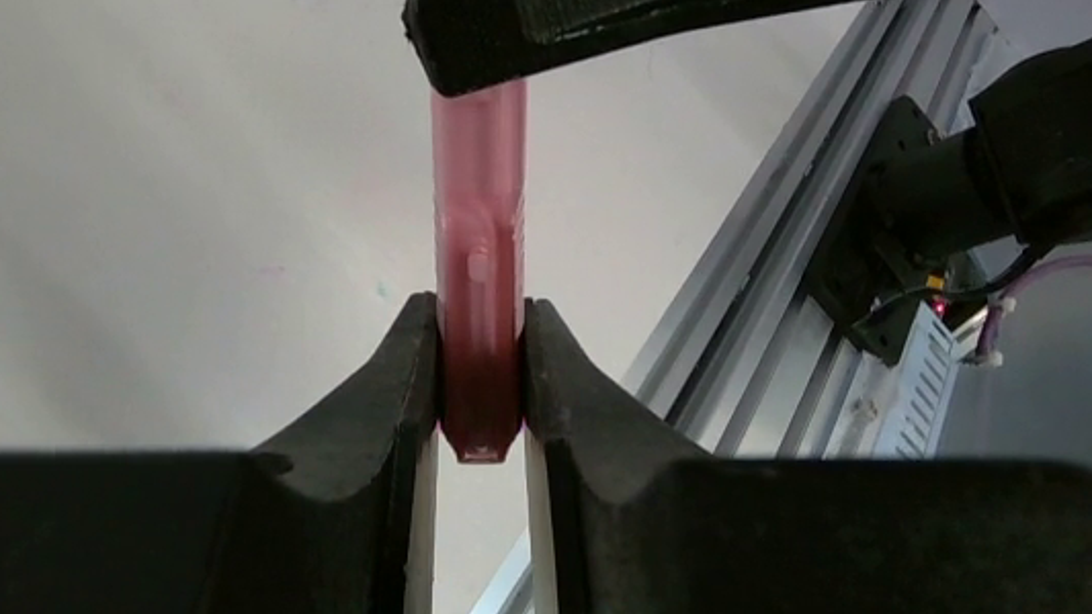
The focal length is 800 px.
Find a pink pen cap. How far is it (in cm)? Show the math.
Position in the image: (482, 125)
Edge pixels: (437, 272), (521, 272)
Size in pixels = 521 − 437 = 84 px
Real size ≈ 1.3 cm
Distance from the camera = focal length × real size ÷ size in pixels = 800 × 1.3 ÷ 84 = 12.4 cm
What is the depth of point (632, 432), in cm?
8.5
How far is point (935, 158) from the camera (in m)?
0.431
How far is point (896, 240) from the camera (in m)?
0.448
